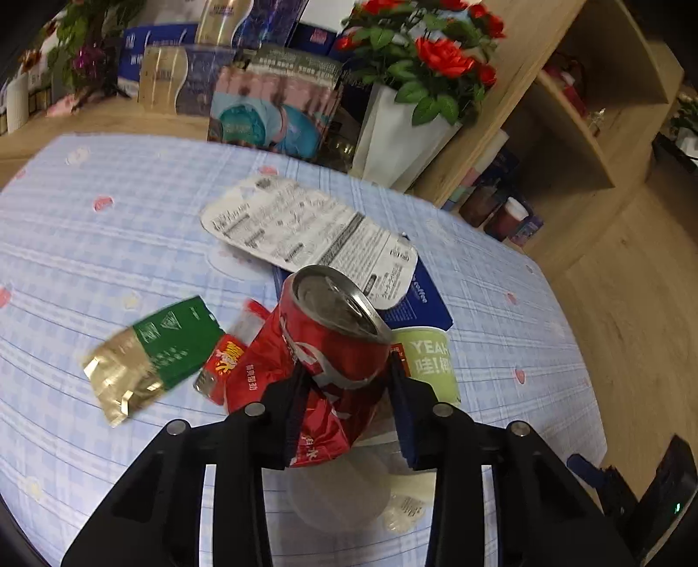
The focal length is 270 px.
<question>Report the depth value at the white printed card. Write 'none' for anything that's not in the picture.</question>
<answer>That's 20.1 centimetres.</answer>
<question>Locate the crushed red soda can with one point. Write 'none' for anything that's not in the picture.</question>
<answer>column 331, row 349</answer>
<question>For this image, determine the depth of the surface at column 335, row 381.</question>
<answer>Roughly 9.7 centimetres.</answer>
